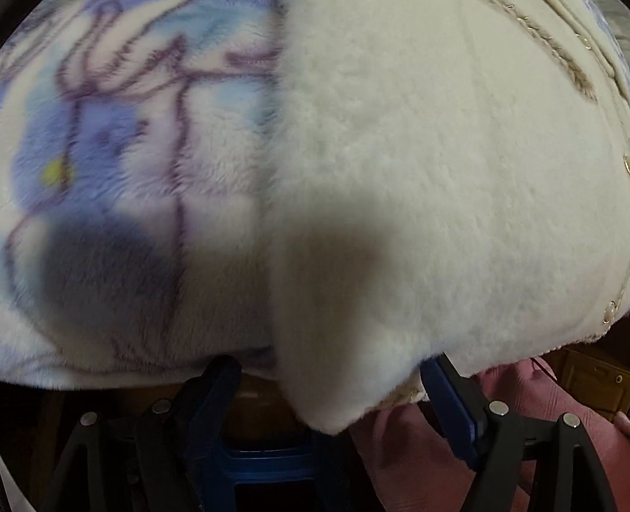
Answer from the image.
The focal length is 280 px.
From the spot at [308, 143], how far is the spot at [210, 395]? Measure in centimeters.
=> 7.8 cm
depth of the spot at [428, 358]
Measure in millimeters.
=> 96 mm
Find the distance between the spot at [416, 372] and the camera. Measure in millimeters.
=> 101 mm
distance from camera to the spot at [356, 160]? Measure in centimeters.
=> 6.5 cm
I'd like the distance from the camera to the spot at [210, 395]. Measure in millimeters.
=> 76 mm
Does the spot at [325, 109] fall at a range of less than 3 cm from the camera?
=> no
